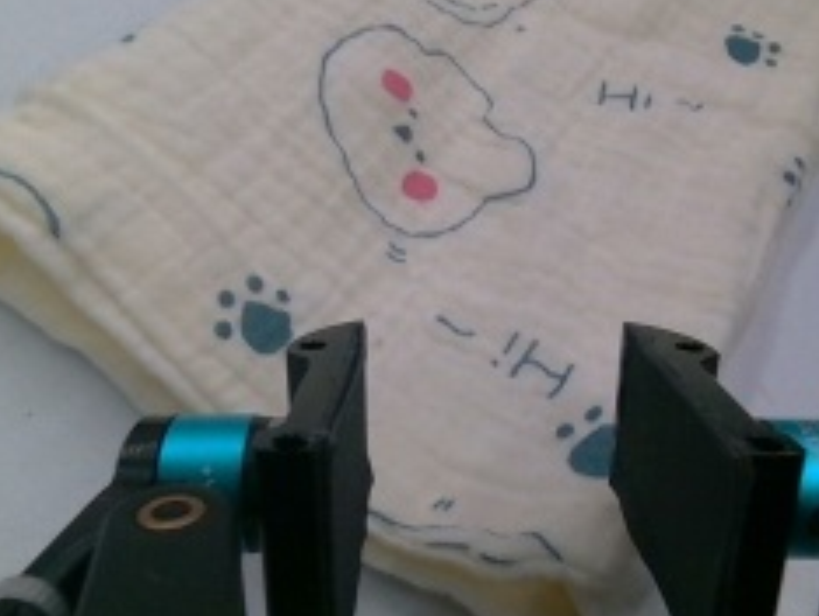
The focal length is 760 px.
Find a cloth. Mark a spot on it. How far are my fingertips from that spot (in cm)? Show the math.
Where the fingertips would meet: at (485, 400), depth ~ 11.4 cm
Cloth: at (463, 138), depth ~ 18.3 cm
Forward = object depth - fingertip depth = 18.3 - 11.4 = 6.9 cm
Right of the fingertips ~ 0.1 cm
Down from the fingertips ~ -5.8 cm
Total distance = sqrt(forward**2 + right**2 + down**2) = sqrt(6.9**2 + 0.1**2 + (-5.8)**2) = 9.0 cm
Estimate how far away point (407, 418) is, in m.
0.138
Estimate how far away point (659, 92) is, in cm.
20.4
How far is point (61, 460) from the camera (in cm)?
12.7
